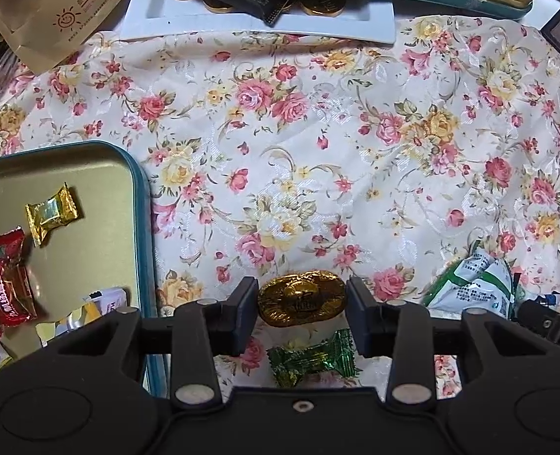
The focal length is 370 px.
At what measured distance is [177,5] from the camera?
26.5cm

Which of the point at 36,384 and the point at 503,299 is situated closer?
the point at 36,384

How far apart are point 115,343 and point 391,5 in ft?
0.971

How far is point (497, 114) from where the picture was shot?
9.92 inches

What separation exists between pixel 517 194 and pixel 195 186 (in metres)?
0.246

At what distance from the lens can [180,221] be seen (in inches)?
9.72

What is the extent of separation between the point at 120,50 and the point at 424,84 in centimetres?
23.4

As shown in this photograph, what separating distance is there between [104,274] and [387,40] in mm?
273

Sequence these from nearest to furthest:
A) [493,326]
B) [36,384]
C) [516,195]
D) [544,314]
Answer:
1. [36,384]
2. [493,326]
3. [544,314]
4. [516,195]

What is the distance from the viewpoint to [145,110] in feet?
0.836

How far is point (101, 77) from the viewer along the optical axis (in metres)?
0.241

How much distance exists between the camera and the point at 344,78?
253 mm

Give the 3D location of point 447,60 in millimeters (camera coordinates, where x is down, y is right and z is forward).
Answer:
(-132, 133, 250)

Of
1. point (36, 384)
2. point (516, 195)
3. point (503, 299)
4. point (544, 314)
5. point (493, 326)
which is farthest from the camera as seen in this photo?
point (516, 195)

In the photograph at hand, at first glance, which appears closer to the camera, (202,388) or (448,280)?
(202,388)

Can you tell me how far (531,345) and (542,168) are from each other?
0.253 metres

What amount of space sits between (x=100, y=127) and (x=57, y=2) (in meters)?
0.114

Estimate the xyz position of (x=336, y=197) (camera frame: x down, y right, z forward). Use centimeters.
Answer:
(-2.0, 3.9, 24.7)

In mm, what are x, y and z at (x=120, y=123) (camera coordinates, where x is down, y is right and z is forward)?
(-77, -124, 256)

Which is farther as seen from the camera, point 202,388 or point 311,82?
point 311,82

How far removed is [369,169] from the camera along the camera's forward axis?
24.8 cm

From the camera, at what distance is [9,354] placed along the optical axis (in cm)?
22.7

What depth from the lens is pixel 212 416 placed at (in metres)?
0.059
